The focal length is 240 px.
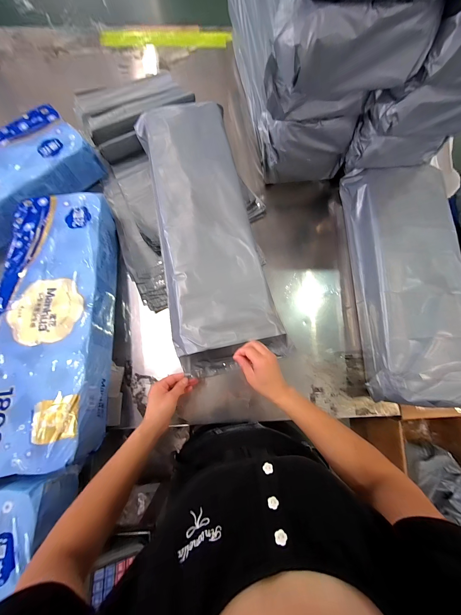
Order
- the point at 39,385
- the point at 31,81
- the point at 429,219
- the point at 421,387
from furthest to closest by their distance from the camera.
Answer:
the point at 31,81 > the point at 429,219 > the point at 421,387 > the point at 39,385

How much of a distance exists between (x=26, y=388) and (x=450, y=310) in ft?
2.874

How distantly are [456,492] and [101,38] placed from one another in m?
1.881

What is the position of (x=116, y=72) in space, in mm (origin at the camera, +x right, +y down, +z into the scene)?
(-421, -869, 885)

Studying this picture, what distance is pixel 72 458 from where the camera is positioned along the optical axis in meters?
0.389

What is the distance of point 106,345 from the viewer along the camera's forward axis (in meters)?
0.537

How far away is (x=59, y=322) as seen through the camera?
47.9 cm

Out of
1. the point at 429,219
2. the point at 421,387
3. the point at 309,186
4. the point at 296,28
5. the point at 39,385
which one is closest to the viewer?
the point at 296,28

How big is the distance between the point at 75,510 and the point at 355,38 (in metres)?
0.746

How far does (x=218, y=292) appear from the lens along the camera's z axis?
0.522m

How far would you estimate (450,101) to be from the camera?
467mm

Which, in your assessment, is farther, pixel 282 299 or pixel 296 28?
pixel 282 299

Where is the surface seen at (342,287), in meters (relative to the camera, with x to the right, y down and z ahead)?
(0.324, -0.058, 0.694)

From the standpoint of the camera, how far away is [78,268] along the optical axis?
0.525 meters

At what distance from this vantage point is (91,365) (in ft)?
1.535

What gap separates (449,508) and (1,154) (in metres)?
1.469

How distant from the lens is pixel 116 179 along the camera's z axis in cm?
71.7

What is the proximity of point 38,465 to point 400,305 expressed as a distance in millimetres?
744

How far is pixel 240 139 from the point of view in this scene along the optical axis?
0.949 meters

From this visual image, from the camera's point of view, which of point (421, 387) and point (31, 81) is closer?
point (421, 387)

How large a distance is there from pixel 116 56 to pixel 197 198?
79.9cm

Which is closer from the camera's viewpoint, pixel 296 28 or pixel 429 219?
pixel 296 28

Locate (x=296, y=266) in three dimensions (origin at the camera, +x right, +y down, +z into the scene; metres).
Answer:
(0.187, -0.117, 0.684)
